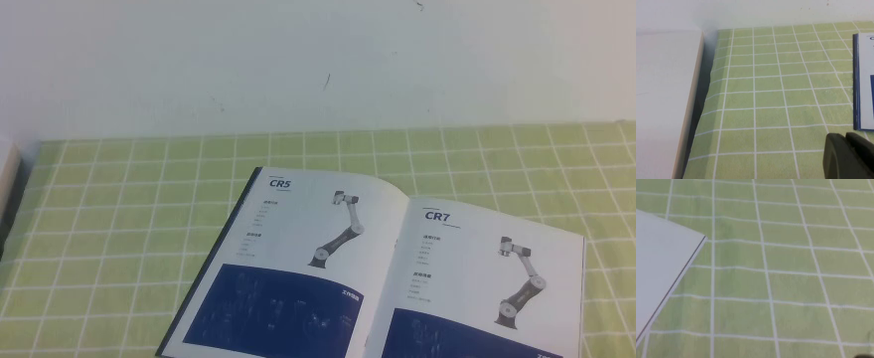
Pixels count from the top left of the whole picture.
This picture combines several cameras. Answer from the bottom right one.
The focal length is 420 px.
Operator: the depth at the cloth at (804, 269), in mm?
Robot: I'd estimate 392 millimeters.
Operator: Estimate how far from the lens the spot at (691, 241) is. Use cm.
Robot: The spot at (691, 241) sits about 39.8 centimeters away.
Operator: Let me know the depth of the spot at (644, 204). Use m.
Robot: I'd say 0.435 meters.
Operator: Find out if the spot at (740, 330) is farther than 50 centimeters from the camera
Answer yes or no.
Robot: no
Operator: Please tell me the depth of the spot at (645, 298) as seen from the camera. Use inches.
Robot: 13.0 inches or so.
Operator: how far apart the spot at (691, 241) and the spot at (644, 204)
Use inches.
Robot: Just about 3.1 inches.
